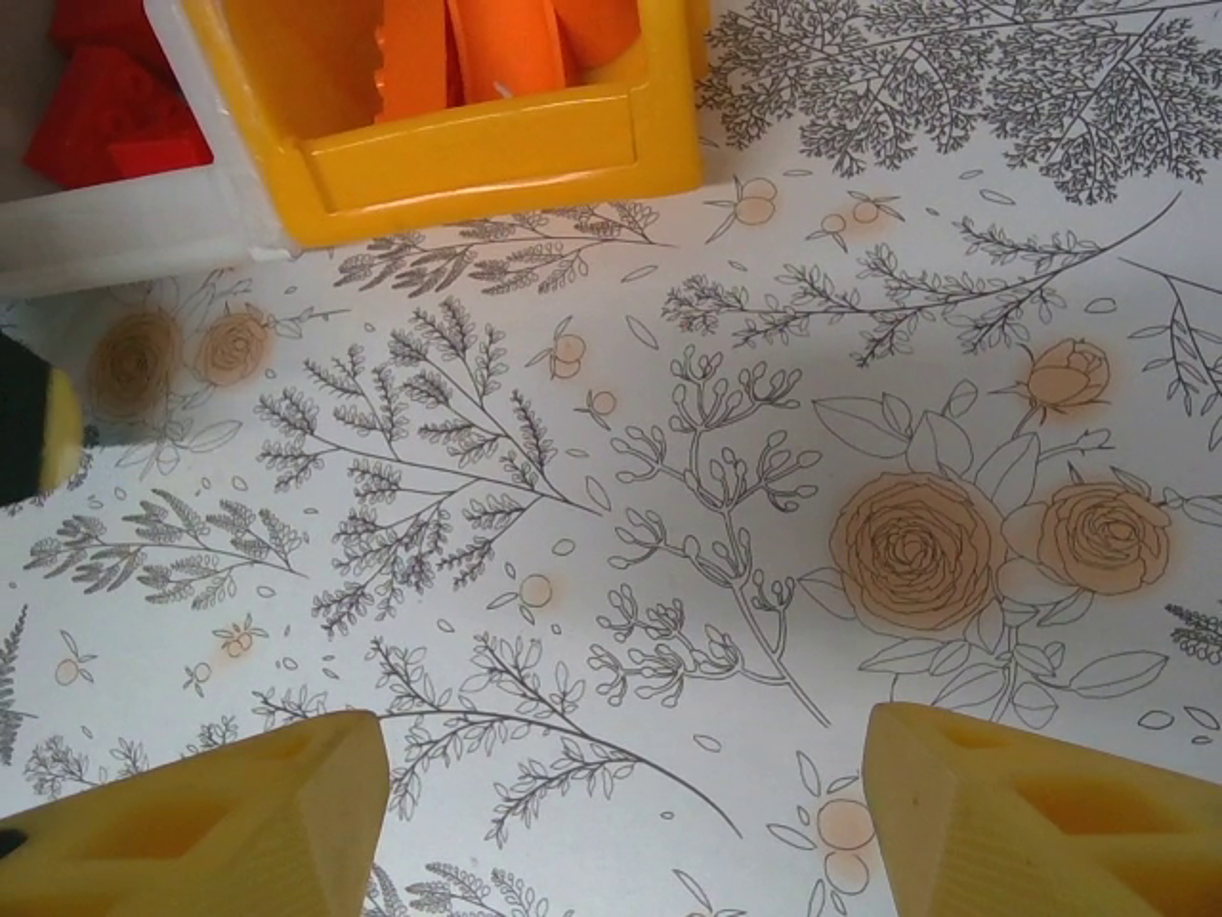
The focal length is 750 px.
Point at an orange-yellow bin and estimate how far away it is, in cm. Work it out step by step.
Location: (294, 62)
Edge pixels: (237, 123), (695, 123)
Span in the image = 695 - 237 = 458 px
Actual span: about 12.1 cm
Depth = focal length * actual span / span in the image = 750 * 12.1 / 458 = 19.8 cm
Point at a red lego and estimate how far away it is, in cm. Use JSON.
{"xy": [107, 100], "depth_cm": 25.1}
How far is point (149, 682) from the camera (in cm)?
22.6
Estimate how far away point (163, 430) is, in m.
0.249
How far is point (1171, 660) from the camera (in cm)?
16.1
